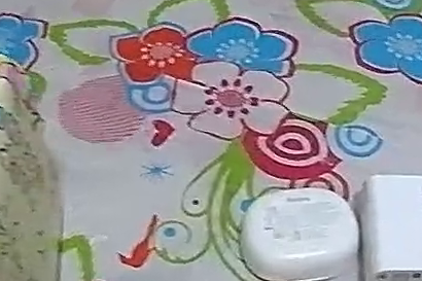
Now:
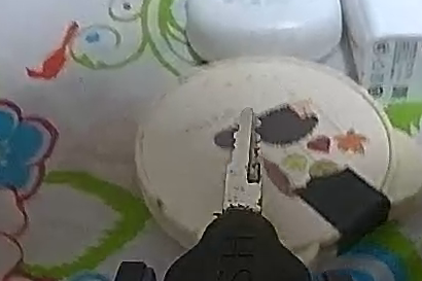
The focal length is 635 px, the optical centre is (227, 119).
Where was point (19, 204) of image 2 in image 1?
out of view
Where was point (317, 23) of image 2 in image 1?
[337, 251]
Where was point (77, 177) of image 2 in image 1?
out of view
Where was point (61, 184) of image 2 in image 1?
out of view
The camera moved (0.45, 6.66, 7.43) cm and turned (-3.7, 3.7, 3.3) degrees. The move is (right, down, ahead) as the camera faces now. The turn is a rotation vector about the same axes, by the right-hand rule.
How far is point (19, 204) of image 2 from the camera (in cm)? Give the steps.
In image 1: out of view, so can't triangulate
Depth by eye ≈ 17.4 cm
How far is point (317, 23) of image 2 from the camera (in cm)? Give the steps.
In image 1: (337, 251)
Lens distortion: small
Corrected for the turn = (337, 251) rotated by (3.7, -3.7, -3.3) degrees = (300, 202)
Disparity in y = 202 - 23 = 179 px
Pixels from centre = 202 - 119 = 83 px
Depth = (focal length · move down - pixels from centre · move ahead) / disparity = (635 · 6.66 - 83 · 7.43) / 179 = (4229.1 - 616.69) / 179 = 3612.41 / 179 = 20.2 cm
